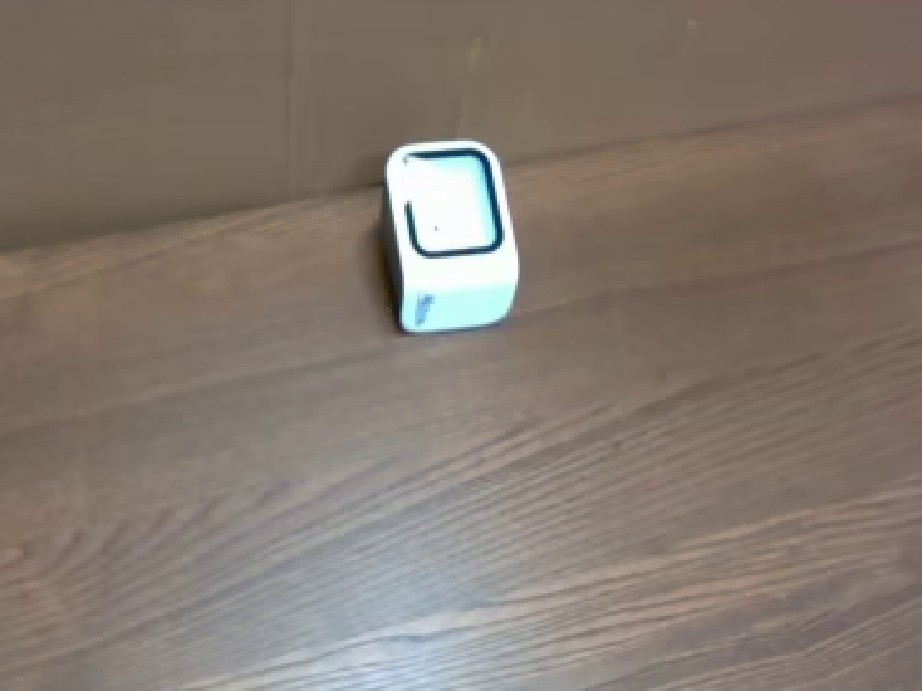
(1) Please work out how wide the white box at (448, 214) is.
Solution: roughly 4 inches
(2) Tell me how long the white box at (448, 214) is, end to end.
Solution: Maybe 6 inches.
